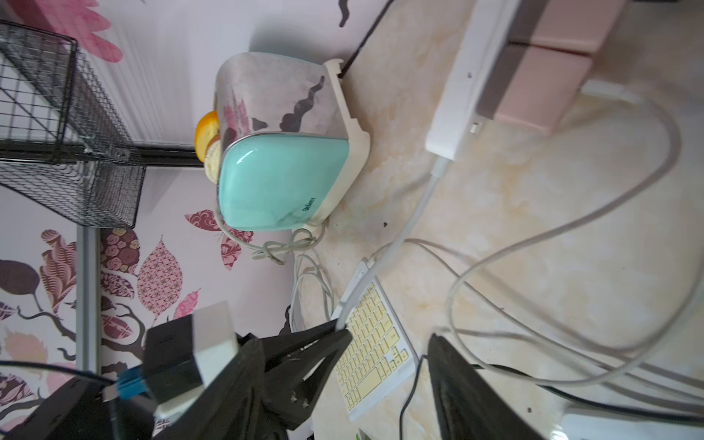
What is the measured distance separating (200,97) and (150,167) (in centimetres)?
27.3

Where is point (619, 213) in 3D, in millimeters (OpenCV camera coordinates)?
(164, 1, 146)

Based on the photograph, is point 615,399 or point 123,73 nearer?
point 615,399

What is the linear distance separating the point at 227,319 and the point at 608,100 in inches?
10.43

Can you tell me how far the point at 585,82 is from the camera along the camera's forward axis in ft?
0.511

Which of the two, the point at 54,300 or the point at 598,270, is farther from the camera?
the point at 54,300

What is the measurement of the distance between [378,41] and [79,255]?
694 mm

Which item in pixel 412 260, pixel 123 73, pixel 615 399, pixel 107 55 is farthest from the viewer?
pixel 123 73

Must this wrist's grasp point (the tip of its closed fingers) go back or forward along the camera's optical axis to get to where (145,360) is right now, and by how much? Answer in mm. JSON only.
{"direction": "forward", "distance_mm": 38}

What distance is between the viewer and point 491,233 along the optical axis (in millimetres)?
212

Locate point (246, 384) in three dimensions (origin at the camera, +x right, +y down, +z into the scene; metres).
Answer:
(-0.034, 0.057, 0.088)

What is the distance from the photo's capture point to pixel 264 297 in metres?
0.699

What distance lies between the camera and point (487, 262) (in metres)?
0.216

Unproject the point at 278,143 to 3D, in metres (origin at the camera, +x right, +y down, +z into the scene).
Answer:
(-0.078, -0.076, 0.296)

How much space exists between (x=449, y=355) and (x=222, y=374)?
7.4 cm

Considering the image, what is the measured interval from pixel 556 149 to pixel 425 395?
269 millimetres

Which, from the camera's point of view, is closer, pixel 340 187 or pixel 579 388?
pixel 579 388

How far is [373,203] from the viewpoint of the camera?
0.358m

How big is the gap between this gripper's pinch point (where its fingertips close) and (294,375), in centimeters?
12.7

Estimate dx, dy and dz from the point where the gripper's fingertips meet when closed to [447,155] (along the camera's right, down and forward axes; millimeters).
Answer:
(80, -91, 95)

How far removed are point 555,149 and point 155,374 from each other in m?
0.279

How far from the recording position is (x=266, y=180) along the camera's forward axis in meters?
0.333

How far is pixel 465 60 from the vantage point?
169 mm

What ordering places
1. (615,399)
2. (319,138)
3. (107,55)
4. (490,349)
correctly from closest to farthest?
(615,399) < (490,349) < (319,138) < (107,55)

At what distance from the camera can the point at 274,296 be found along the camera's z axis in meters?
0.711

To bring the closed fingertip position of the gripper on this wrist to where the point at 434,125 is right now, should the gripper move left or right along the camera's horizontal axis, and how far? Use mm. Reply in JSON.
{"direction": "right", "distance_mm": 72}

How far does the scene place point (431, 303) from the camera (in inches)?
10.75
